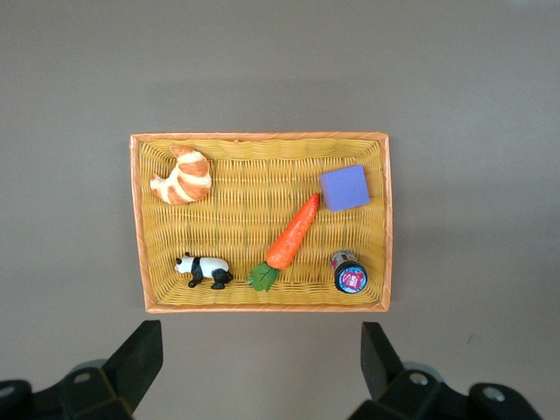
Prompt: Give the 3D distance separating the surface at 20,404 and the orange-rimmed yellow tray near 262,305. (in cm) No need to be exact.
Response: ~46 cm

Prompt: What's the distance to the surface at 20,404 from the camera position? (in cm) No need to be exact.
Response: ~10 cm

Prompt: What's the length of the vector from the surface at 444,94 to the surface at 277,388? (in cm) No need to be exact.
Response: ~60 cm

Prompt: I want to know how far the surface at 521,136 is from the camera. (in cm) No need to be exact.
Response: ~57 cm

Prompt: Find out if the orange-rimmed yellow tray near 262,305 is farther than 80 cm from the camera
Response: no

